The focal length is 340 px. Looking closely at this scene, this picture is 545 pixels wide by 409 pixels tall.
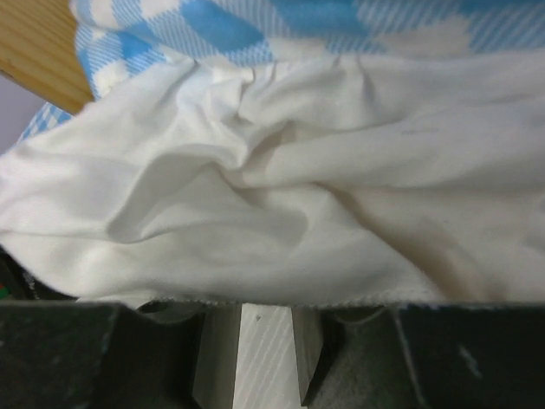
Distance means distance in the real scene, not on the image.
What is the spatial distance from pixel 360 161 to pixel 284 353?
127 millimetres

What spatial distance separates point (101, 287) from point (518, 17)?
7.6 centimetres

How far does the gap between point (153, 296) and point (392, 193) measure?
0.048 meters

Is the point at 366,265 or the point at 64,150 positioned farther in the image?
the point at 64,150

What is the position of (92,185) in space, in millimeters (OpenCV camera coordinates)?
(-36, -4, 68)

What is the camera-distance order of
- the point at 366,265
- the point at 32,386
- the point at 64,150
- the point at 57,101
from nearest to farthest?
the point at 32,386 < the point at 366,265 < the point at 64,150 < the point at 57,101

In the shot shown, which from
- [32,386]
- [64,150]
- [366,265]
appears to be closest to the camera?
[32,386]

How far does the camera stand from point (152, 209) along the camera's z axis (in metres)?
0.066

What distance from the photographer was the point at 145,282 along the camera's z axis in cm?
6.4

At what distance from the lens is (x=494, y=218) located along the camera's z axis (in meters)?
0.048

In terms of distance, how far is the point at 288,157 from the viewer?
2.27 inches

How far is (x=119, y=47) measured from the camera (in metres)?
0.080

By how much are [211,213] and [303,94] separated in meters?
0.027

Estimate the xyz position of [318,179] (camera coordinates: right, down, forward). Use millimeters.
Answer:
(8, -4, 56)

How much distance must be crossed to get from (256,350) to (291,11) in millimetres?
152

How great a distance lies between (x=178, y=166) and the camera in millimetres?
65

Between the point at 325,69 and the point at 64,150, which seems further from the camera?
the point at 64,150

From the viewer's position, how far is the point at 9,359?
30 mm

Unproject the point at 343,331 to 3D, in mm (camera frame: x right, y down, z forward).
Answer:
(9, 16, 44)

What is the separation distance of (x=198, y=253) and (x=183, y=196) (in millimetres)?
12

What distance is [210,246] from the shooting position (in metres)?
0.063

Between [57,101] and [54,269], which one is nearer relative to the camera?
[54,269]

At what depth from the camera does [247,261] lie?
0.060m
